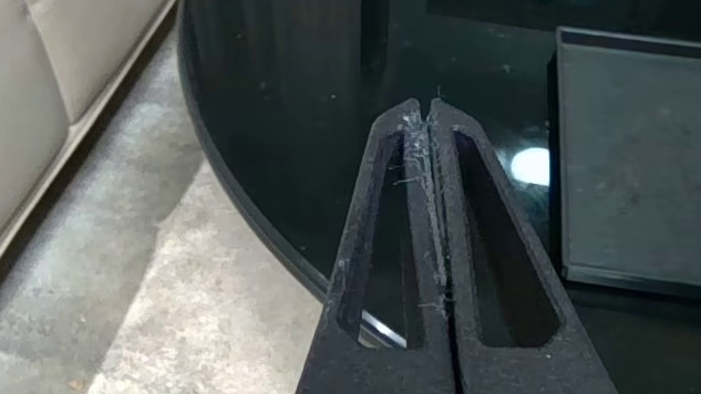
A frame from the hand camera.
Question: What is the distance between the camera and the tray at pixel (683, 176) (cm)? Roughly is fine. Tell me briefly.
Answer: The distance between the lens and the tray at pixel (683, 176) is 50 centimeters.

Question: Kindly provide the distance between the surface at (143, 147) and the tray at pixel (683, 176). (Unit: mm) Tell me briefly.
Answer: distance from the surface at (143, 147) to the tray at pixel (683, 176) is roughly 857 millimeters

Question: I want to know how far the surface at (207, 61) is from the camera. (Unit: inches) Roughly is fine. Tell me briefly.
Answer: The camera sees the surface at (207, 61) at a depth of 23 inches.

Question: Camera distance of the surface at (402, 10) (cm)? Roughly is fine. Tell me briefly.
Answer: The depth of the surface at (402, 10) is 64 centimeters.

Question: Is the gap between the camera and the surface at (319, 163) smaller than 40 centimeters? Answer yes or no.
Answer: No.

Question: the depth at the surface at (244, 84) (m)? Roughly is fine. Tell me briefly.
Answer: The surface at (244, 84) appears at a camera distance of 0.57 meters.

